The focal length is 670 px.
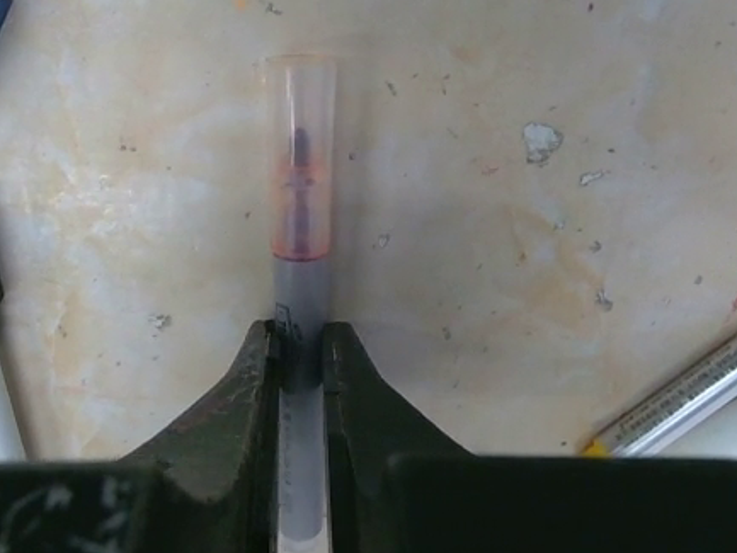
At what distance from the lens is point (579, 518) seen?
0.111 ft

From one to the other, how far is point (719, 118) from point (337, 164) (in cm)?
8.2

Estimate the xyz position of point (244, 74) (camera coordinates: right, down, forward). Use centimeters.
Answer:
(-2.4, -3.9, 12.5)

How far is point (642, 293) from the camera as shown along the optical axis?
16.1cm

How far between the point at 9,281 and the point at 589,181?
0.126m

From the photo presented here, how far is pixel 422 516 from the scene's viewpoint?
3.3cm

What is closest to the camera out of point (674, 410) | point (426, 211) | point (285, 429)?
point (285, 429)

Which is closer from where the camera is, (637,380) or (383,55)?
(383,55)

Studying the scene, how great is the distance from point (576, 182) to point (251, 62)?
73 mm

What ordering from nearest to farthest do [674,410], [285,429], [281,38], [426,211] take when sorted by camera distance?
1. [285,429]
2. [281,38]
3. [426,211]
4. [674,410]

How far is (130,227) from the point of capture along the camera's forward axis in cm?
13.5

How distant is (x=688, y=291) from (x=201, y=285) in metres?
0.114

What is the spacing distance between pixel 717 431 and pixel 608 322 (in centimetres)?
4.3

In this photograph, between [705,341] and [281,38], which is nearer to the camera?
[281,38]

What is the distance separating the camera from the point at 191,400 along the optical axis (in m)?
0.156

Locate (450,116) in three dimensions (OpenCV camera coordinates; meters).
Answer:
(0.016, -0.033, 0.135)

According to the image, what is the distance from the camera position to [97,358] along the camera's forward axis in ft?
0.484

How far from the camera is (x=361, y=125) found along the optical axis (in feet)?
0.437

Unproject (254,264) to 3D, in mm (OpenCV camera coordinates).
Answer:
(-25, -3, 143)

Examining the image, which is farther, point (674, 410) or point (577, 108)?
point (674, 410)

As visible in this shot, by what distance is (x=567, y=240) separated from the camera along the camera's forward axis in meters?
0.152

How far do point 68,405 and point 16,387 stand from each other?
12 mm

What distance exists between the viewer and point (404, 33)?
0.126 meters
